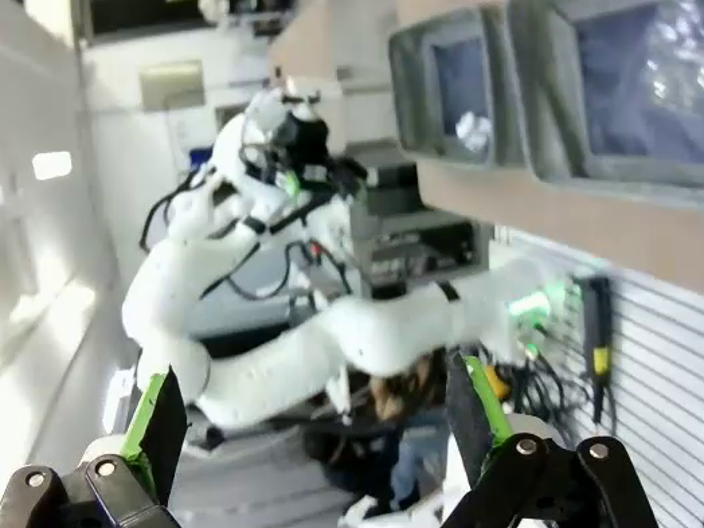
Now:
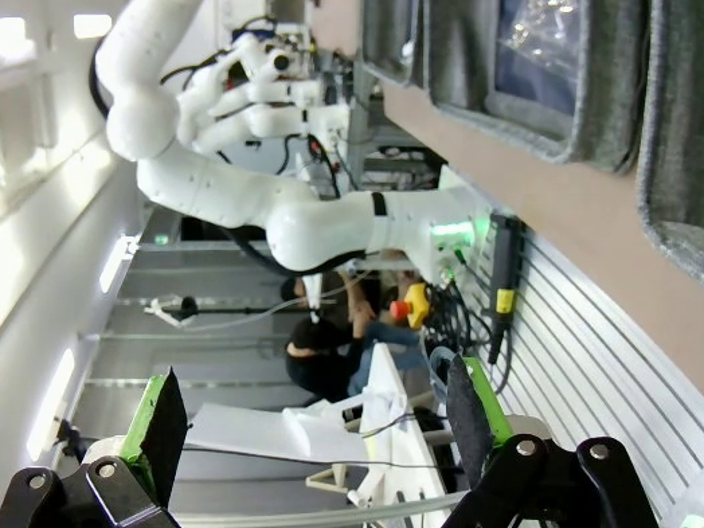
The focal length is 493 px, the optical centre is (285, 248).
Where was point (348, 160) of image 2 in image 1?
[357, 256]
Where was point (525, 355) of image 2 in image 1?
[633, 404]
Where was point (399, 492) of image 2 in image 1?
out of view
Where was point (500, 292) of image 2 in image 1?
[596, 352]
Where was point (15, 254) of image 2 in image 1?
[17, 410]
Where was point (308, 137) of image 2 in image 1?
[309, 242]
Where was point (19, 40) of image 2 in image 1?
out of view
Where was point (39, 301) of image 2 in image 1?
[49, 454]
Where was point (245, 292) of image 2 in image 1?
hidden
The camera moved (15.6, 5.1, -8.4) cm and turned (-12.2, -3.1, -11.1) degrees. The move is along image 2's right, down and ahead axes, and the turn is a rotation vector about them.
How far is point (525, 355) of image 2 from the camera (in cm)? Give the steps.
Same point in image 1: (633, 404)
Lens distortion: too large to triangulate
Depth ~ 71.4 cm
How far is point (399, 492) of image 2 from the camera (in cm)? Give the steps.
Same point in image 1: out of view, so can't triangulate
Depth ~ 96.8 cm
